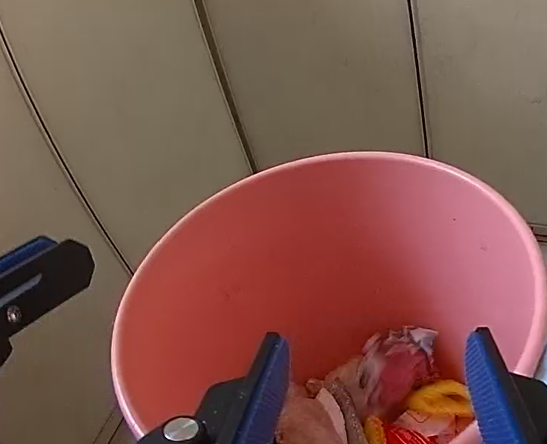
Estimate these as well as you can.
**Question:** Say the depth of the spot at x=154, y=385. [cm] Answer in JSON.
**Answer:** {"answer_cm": 24}

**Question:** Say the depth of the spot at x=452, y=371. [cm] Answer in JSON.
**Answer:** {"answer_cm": 35}

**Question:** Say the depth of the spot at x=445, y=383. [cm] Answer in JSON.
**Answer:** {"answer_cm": 34}

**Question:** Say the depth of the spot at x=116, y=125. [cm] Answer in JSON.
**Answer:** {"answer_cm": 68}

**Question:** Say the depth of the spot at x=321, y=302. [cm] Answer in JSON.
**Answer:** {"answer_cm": 37}

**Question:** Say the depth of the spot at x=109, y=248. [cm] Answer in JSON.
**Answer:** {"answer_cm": 70}

